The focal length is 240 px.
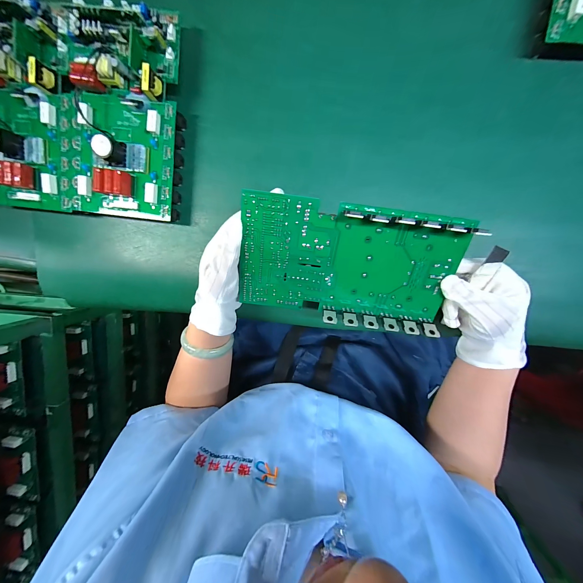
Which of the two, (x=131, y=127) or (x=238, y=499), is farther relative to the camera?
(x=131, y=127)

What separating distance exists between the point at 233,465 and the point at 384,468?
0.17m

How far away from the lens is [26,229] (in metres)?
0.34

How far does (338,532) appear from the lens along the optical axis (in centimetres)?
19.4

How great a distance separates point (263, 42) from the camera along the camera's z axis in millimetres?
296

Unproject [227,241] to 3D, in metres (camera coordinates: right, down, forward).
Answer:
(-0.066, -0.052, 0.252)

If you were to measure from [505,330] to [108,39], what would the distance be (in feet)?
1.77

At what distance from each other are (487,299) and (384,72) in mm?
294

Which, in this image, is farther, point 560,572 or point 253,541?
point 560,572

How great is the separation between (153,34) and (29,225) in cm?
29.8

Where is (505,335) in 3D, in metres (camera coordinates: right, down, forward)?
(0.229, 0.047, 0.261)

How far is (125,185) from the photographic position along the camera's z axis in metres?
0.29

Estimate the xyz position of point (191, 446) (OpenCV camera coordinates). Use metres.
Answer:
(-0.098, 0.153, 0.242)

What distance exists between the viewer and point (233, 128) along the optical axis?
0.31 meters

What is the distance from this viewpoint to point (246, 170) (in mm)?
318

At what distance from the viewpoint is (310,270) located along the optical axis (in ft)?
0.88

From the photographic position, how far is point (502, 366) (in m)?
0.28

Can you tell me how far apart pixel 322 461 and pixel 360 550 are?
7.5 cm

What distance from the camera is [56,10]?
27.9 centimetres

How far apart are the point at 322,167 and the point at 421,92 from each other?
0.14 meters

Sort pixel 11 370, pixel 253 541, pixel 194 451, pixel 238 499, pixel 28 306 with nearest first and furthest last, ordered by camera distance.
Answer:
pixel 253 541 < pixel 238 499 < pixel 194 451 < pixel 11 370 < pixel 28 306

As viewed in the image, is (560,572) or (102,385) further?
(560,572)

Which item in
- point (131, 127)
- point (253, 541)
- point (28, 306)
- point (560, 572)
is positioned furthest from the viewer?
point (560, 572)
